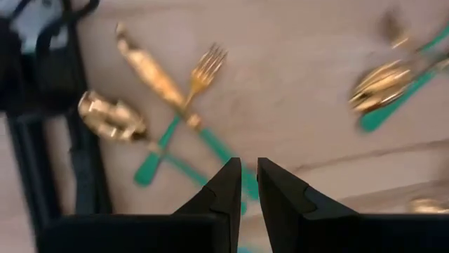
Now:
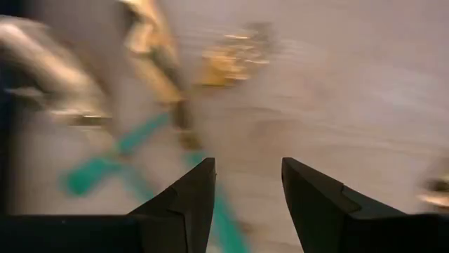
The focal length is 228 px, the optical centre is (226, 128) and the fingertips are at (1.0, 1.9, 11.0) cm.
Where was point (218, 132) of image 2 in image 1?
[214, 115]
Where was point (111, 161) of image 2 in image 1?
[158, 155]
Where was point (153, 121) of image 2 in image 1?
[173, 123]
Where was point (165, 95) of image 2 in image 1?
[175, 105]
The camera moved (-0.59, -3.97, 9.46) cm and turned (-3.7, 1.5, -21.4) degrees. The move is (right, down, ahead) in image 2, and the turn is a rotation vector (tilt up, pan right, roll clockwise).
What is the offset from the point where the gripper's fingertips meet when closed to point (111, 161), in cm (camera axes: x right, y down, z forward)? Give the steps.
Match in image 1: (158, 155)
Lens distortion: small
Without the rotation = (158, 155) rotated by (3.7, -1.5, 21.4) degrees = (149, 113)
Shift in y = 113 - 161 = -48 px
Pixels from centre = 113 - 128 = -15 px
Depth = (focal length * move down - pixels from centre * move ahead) / shift = (228 * (-3.97) - (-15) * 9.46) / (-48) = (-905.16 - (-141.9)) / (-48) = -763.26 / (-48) = 15.9 cm
Right of the camera = (x - centre x) * depth / focal length = (111 - 226) * 15.9 / 228 = -8.0 cm
Down from the camera = (y - centre y) * depth / focal length = (161 - 128) * 15.9 / 228 = 2.3 cm
Offset = (right, down, depth) - fingertips = (-8.0, 2.3, 15.9) - (1.0, 1.9, 11.0) = (-9.0, 0.4, 4.9) cm
Is that point where the fingertips would close? no
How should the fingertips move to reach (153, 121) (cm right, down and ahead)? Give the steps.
Match in image 1: (173, 123)
Lens distortion: small
Without the rotation = (173, 123) rotated by (3.7, -1.5, 21.4) degrees = (175, 88)
Shift in y = 88 - 121 = -33 px
Pixels from centre = 88 - 128 = -40 px
Depth = (focal length * move down - pixels from centre * move ahead) / shift = (228 * (-3.97) - (-40) * 9.46) / (-33) = (-905.16 - (-378.4)) / (-33) = -526.76 / (-33) = 16.0 cm
Right of the camera = (x - centre x) * depth / focal length = (153 - 226) * 16.0 / 228 = -5.1 cm
Down from the camera = (y - centre y) * depth / focal length = (121 - 128) * 16.0 / 228 = -0.5 cm
Offset = (right, down, depth) - fingertips = (-5.1, -0.5, 16.0) - (1.0, 1.9, 11.0) = (-6.1, -2.4, 5.0) cm
Is that point where the fingertips would close? no
